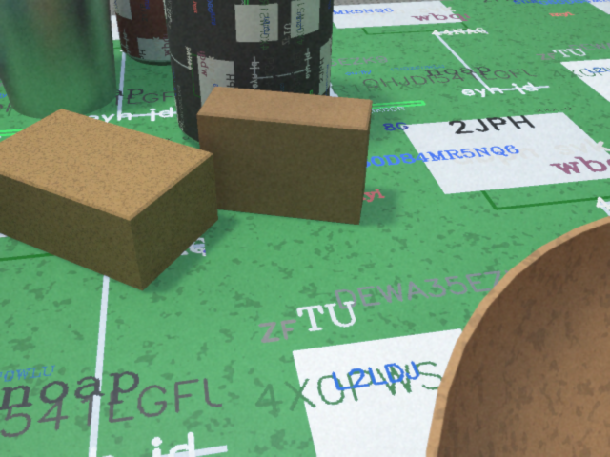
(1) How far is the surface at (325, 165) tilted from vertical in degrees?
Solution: 0 degrees.
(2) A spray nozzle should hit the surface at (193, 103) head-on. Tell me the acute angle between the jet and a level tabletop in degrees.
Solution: 0 degrees.
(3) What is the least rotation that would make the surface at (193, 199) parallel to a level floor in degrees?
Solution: 90 degrees.
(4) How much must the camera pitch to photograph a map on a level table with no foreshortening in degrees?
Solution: 53 degrees.
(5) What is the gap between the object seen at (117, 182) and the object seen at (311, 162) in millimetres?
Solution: 4 millimetres.
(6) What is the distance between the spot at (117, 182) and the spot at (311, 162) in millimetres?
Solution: 70 millimetres.
